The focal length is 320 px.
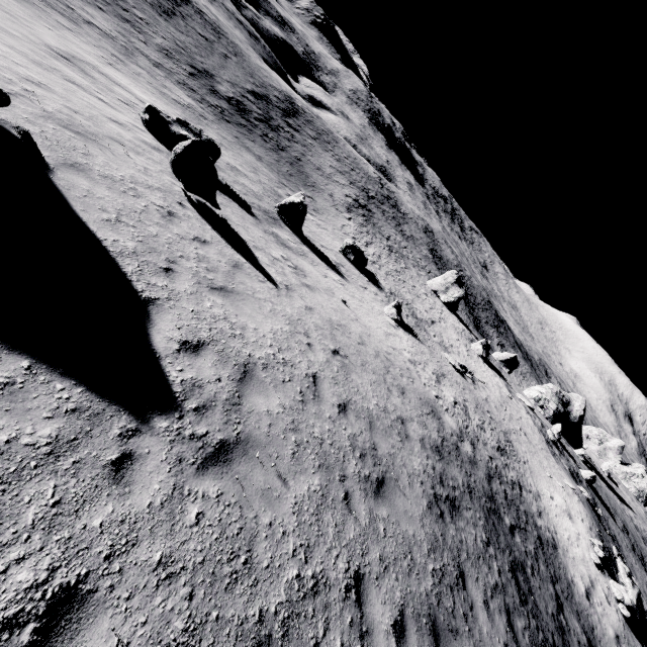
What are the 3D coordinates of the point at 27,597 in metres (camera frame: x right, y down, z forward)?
(-2.42, 2.25, 2.65)

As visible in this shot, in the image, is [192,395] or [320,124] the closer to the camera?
[192,395]

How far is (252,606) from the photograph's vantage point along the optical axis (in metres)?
3.84

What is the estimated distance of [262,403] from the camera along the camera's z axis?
240 inches

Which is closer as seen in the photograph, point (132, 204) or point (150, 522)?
point (150, 522)

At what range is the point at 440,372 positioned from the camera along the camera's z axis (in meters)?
21.4

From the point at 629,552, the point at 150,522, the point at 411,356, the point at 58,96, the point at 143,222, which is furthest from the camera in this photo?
the point at 629,552

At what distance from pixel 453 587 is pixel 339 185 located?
5084cm

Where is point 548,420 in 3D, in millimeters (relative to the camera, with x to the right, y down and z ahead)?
(35613, 15286, 51219)

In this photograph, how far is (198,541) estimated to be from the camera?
12.6 feet

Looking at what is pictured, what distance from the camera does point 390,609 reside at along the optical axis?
5391mm

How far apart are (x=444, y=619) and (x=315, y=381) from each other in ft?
17.4

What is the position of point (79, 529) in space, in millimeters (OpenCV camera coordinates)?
(-2373, 2000, 3145)

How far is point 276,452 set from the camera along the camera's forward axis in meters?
5.61

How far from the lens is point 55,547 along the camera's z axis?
2.95m

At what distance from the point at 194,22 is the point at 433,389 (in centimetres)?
5144

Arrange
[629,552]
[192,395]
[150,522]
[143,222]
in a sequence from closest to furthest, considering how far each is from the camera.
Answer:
[150,522] → [192,395] → [143,222] → [629,552]

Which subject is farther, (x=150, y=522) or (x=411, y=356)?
(x=411, y=356)

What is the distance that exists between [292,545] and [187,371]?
309cm

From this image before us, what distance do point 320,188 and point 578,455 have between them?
177 ft

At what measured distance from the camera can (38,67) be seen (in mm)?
10586

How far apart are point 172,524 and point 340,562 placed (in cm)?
291

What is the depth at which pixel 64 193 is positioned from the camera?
239 inches
